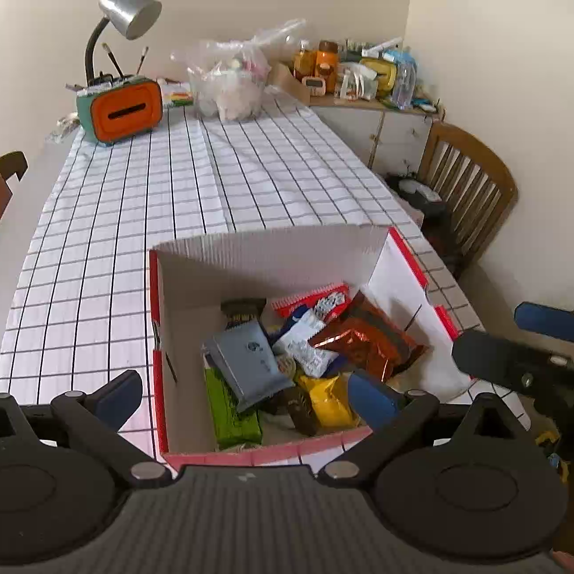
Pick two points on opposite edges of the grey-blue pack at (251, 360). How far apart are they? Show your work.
Physical size ≈ 5.6 cm
Opposite edges: (222, 377), (271, 349)
Size in the image = √((271 − 222)² + (377 − 349)²) = 56 px
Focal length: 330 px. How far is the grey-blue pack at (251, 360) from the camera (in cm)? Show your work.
Depth = focal length × physical size / size in the image = 330 × 5.6 / 56 = 33.0 cm
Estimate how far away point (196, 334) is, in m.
0.39
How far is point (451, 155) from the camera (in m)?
1.00
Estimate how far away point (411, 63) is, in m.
0.95
